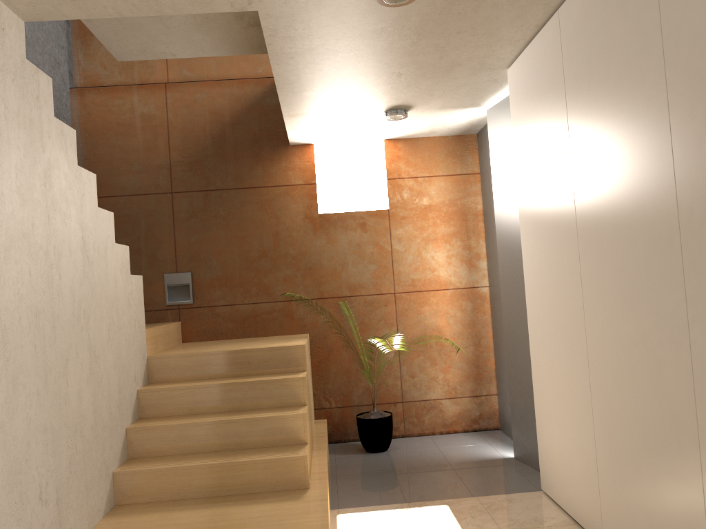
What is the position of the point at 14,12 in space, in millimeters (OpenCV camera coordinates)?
(-1405, -1048, 2535)

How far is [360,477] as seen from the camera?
13.6ft

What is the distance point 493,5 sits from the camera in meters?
2.80

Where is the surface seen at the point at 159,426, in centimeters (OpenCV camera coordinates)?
(-113, 94, 356)

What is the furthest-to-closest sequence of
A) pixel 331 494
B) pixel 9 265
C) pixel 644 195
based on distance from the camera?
pixel 331 494 → pixel 9 265 → pixel 644 195

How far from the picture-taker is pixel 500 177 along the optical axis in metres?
4.28

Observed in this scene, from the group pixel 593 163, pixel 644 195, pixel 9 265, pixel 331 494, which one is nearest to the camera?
pixel 644 195

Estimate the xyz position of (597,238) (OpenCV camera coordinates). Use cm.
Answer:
(104, -11, 261)

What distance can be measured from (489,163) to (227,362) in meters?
2.57

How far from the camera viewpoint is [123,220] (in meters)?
5.08

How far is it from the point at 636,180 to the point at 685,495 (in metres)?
1.11

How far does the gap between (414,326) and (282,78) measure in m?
2.45

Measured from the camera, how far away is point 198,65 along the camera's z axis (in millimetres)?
5265

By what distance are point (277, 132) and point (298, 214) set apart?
0.72 m

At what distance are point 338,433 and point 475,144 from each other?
8.91 feet

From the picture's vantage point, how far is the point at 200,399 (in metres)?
3.83

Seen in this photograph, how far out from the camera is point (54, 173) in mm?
2821

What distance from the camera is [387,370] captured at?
5133 millimetres

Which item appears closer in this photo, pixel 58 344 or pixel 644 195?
pixel 644 195

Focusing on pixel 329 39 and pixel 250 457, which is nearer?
pixel 329 39

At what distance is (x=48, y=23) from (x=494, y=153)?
141 inches

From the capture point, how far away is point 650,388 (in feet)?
7.41

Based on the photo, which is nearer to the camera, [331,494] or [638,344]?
[638,344]
